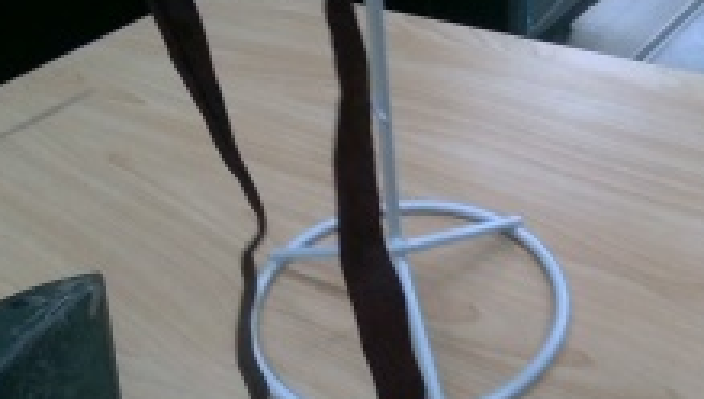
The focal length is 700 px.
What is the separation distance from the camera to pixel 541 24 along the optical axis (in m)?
1.727

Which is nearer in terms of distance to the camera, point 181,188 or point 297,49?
point 181,188

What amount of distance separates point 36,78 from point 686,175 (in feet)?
1.482

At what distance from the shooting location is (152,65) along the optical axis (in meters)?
0.530

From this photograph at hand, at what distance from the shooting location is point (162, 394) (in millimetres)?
275

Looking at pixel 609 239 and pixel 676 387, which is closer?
pixel 676 387

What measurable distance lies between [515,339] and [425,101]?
7.89 inches

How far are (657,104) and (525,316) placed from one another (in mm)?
188

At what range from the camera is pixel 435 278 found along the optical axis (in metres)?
0.308

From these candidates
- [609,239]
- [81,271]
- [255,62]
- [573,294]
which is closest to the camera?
[573,294]

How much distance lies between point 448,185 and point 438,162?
0.071 feet

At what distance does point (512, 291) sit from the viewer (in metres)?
0.294

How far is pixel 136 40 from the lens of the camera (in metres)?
0.577

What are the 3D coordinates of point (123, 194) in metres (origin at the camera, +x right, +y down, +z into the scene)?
(-0.124, -0.002, 0.395)

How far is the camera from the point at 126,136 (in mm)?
449

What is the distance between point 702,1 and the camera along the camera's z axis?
2079 mm

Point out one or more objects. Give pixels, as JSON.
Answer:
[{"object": "white wire rack", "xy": [560, 300]}]

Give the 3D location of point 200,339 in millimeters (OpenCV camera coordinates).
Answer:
(-63, 59, 297)
